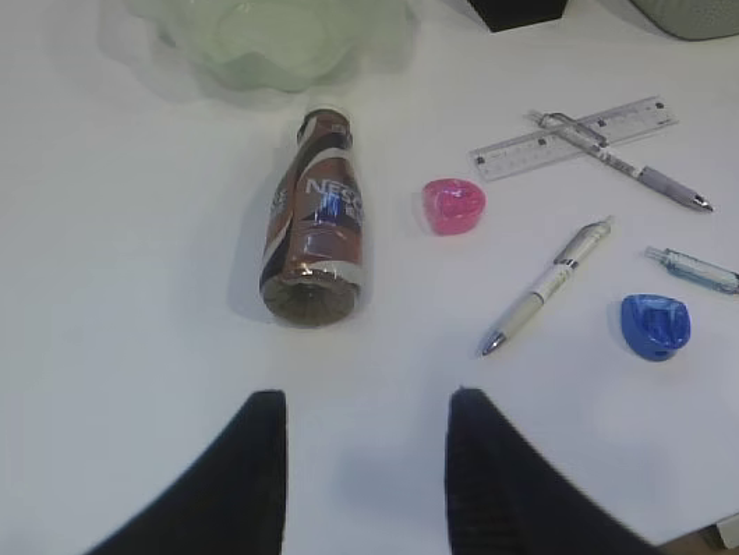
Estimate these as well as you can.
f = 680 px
Looking at the coffee, how wide is it, in inches? 2.2
Find the distance between the coffee and the camera. Use inches. 15.3
